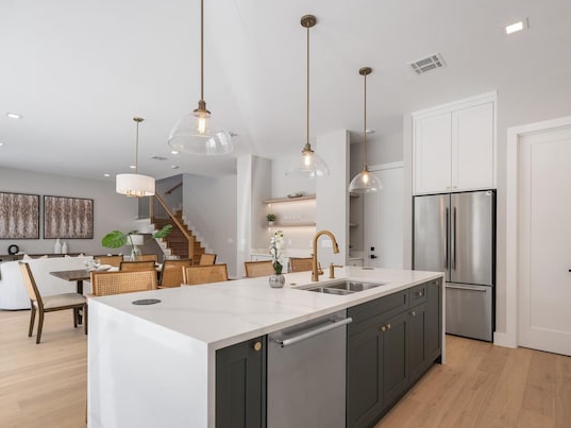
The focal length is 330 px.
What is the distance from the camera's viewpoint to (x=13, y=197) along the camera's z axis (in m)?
8.33

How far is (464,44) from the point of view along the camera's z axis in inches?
119

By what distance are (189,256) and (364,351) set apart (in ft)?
25.4

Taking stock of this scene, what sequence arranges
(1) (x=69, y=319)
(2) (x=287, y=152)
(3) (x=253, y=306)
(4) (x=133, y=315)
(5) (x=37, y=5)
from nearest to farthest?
(4) (x=133, y=315) < (3) (x=253, y=306) < (5) (x=37, y=5) < (1) (x=69, y=319) < (2) (x=287, y=152)

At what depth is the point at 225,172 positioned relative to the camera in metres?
8.88

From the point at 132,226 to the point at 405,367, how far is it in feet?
32.9

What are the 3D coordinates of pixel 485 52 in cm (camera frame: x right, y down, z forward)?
(184, -149, 315)

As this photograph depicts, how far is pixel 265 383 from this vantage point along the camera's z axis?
1372 millimetres

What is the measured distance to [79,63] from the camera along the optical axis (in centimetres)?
325

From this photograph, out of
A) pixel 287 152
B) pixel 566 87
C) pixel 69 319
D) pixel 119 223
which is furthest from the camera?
pixel 119 223

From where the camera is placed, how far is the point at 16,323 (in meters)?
4.49

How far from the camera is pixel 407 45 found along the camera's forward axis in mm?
3017

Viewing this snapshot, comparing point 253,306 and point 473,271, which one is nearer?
point 253,306

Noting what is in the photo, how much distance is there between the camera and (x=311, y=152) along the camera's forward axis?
2.83 meters

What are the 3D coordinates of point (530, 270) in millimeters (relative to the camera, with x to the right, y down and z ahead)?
(2717, 630, 3784)

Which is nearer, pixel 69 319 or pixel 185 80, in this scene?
pixel 185 80

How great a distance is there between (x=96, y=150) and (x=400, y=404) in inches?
266

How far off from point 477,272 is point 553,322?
0.83 m

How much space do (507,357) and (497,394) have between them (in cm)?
103

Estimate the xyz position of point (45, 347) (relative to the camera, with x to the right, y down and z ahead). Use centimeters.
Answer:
(-265, 148, 355)

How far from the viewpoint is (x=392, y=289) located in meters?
2.36

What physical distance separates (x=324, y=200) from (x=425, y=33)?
3024 millimetres

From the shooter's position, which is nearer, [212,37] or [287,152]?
[212,37]
